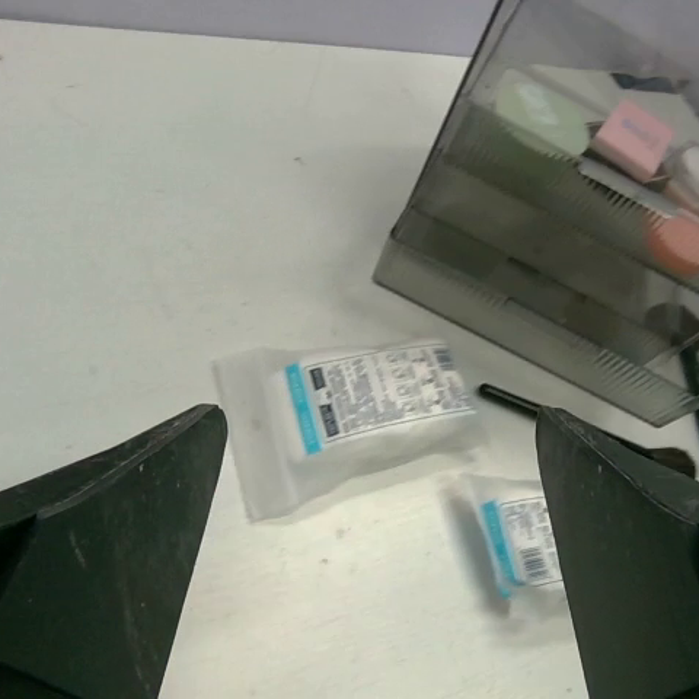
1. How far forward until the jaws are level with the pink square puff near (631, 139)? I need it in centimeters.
Roughly 31.7cm
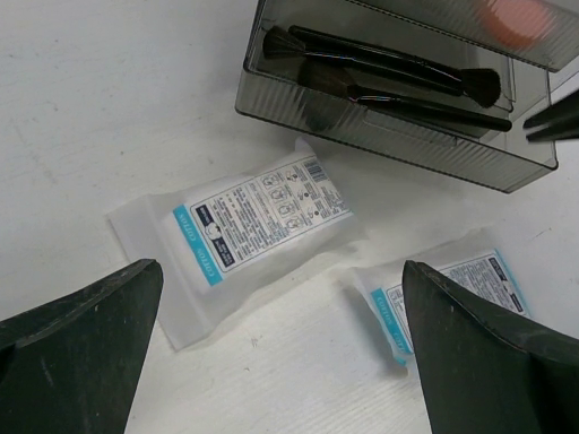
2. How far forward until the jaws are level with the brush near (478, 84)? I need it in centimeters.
Roughly 24.5cm
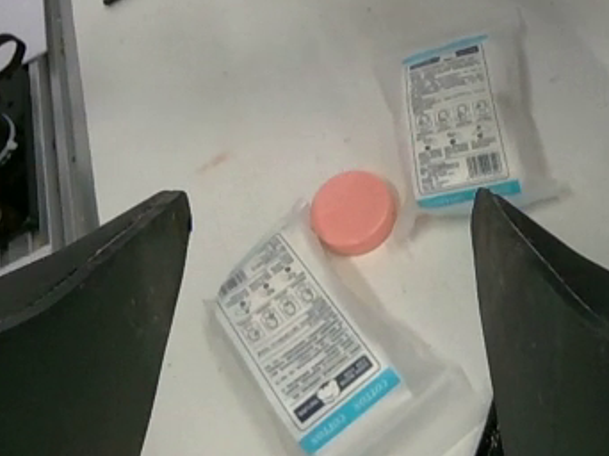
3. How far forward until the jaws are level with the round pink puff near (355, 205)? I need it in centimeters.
Roughly 16.8cm
